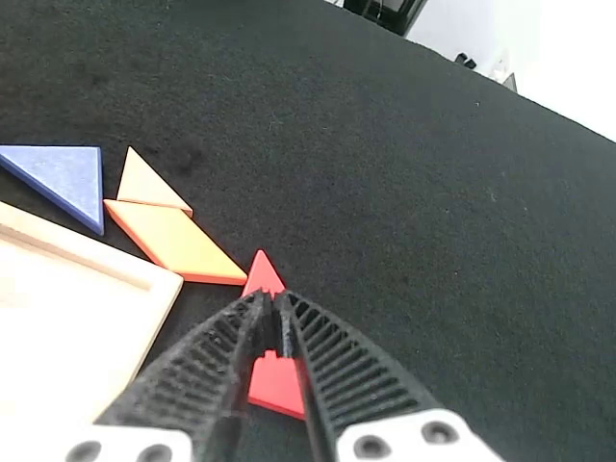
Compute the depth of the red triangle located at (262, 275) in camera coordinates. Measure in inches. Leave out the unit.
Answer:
8.2
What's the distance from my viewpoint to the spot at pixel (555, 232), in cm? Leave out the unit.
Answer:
29.8
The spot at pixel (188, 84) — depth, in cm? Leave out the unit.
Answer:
26.3
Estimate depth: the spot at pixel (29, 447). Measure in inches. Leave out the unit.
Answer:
5.8
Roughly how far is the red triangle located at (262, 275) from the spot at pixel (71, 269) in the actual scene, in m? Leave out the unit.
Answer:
0.081
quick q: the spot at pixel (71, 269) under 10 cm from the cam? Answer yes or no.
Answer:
no
